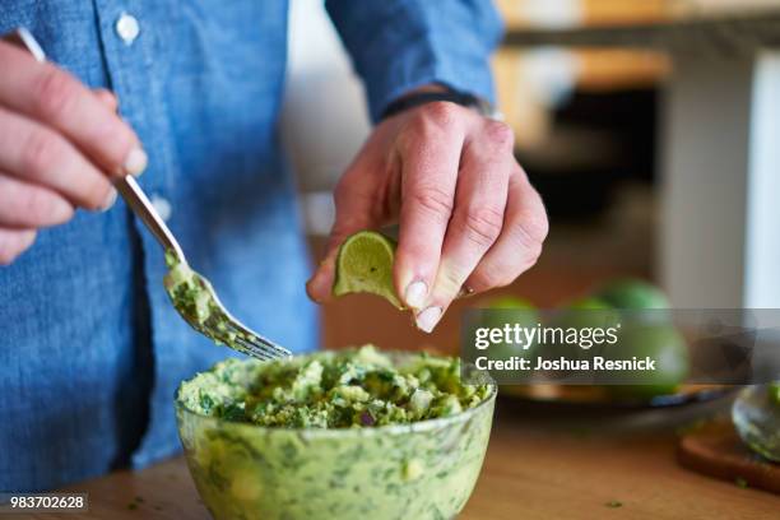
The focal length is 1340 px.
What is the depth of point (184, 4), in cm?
77.5
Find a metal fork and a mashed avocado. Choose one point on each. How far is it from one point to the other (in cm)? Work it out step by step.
Metal fork: at (168, 242), depth: about 63.1 cm
Mashed avocado: at (333, 389), depth: about 65.9 cm
Offset across the image: about 10.5 cm
Depth offset = 65.9 - 63.1 = 2.8 cm
Total distance = sqrt(offset across the image^2 + depth offset^2) = sqrt(10.5^2 + 2.8^2) = 10.9 cm
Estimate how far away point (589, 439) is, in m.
0.76
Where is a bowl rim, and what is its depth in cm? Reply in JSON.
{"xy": [344, 432], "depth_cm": 57.2}
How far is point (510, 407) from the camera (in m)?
0.79
